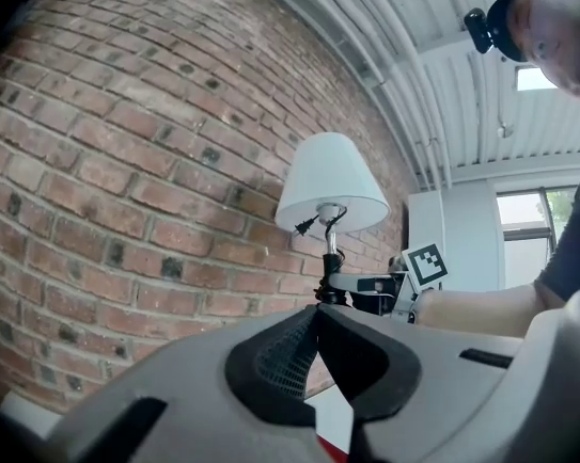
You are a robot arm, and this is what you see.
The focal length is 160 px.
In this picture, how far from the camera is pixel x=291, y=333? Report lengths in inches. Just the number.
3.1
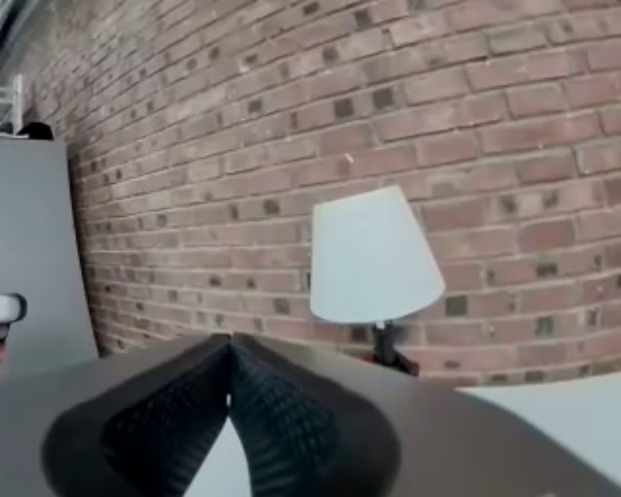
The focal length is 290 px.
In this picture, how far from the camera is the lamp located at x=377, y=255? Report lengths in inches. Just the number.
16.4
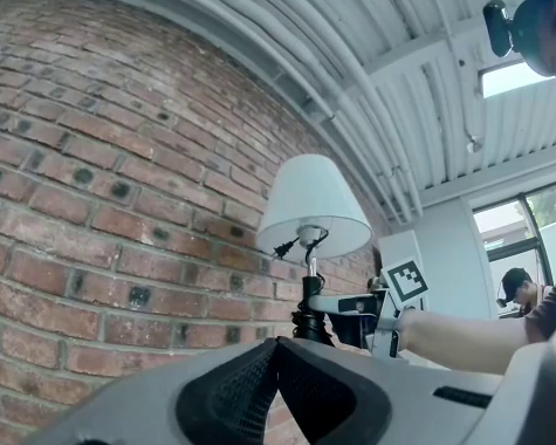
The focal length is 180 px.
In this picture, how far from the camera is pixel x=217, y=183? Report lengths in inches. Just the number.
17.1
